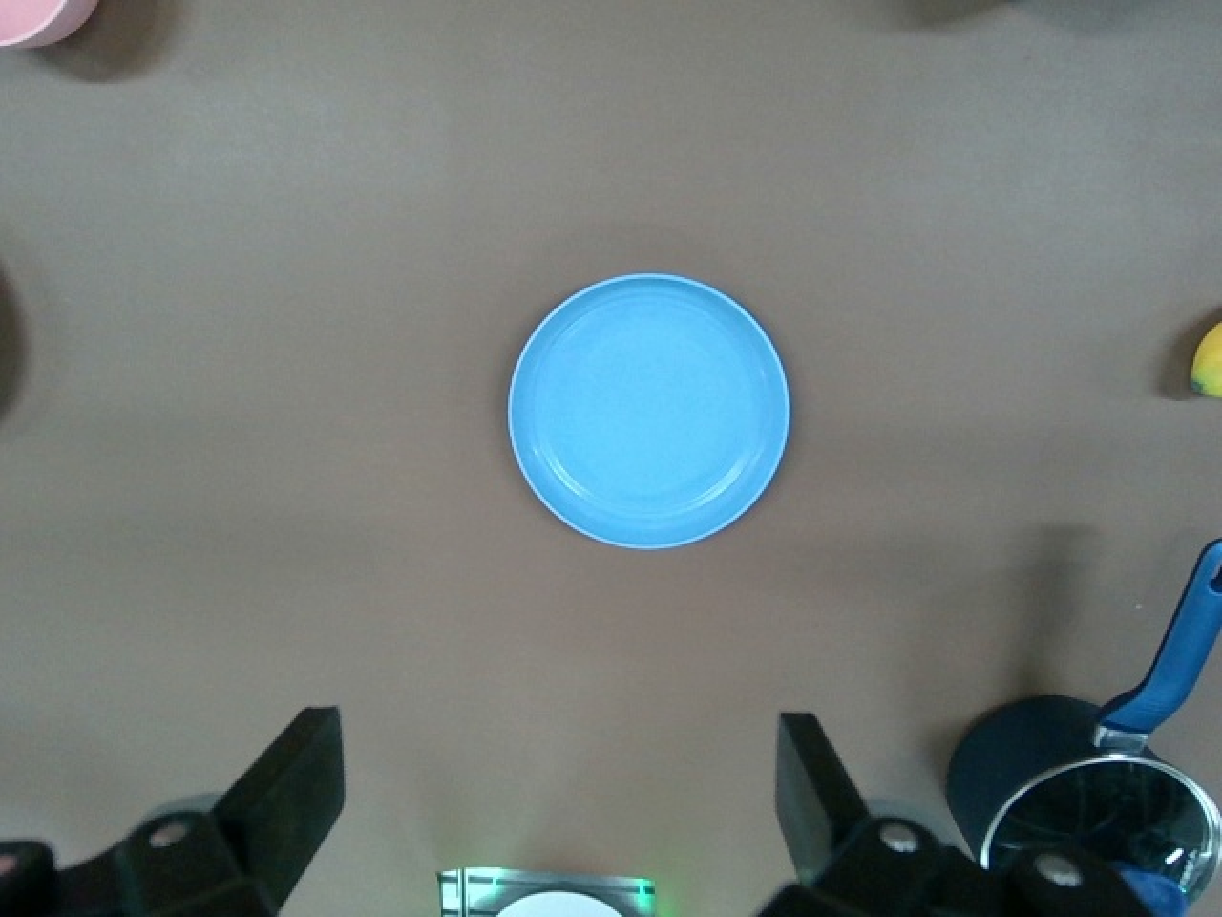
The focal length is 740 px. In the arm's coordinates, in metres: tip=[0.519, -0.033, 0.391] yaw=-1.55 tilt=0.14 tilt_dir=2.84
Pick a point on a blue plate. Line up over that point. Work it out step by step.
Blue plate: at (646, 392)
Going straight down, the gripper lands at: (618, 413)
Gap right in the picture ≈ 0.020 m
Gap up in the picture ≈ 0.015 m
Picture right, in the arm's axes = (cos(yaw), sin(yaw)) = (cos(-1.55), sin(-1.55)) = (0.021, -1.000)
Picture up, in the arm's axes = (-sin(yaw), cos(yaw)) = (1.000, 0.021)
Move = gap right * picture right + gap up * picture up = 0.020 * (0.021, -1.000) + 0.015 * (1.000, 0.021) = (0.015, -0.020) m
Goal = tip + move = (0.519, -0.033) + (0.015, -0.020) = (0.534, -0.053) m
Distance to move = sqrt(0.015^2 + (-0.020)^2) = 0.025 m
Lined up before moving (within 0.02 m)? 0.025 >= 0.02, so no
